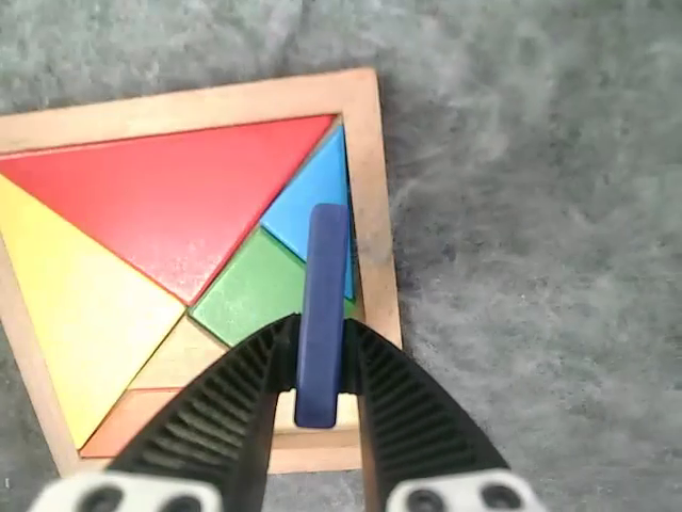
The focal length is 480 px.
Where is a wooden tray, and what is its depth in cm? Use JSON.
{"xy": [368, 181], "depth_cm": 13.1}
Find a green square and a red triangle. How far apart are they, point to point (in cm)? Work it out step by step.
Green square: at (250, 293), depth: about 14.3 cm
Red triangle: at (181, 192), depth: about 13.5 cm
Difference in the image plane: about 3.4 cm
Depth difference = 14.3 - 13.5 = 0.8 cm
Total distance = sqrt(difference in the image plane^2 + depth difference^2) = sqrt(3.4^2 + 0.8^2) = 3.5 cm
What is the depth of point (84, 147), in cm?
13.3
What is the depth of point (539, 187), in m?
0.14
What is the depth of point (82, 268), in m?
0.14
